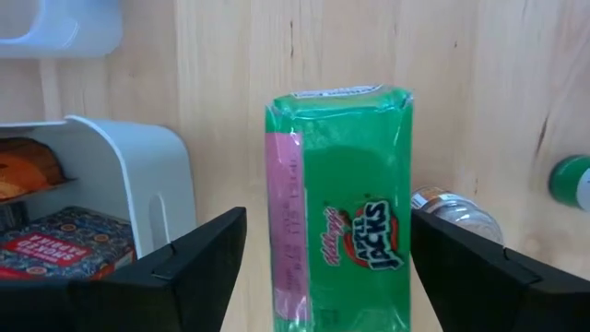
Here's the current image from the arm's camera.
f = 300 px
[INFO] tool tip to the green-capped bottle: 17.4 cm
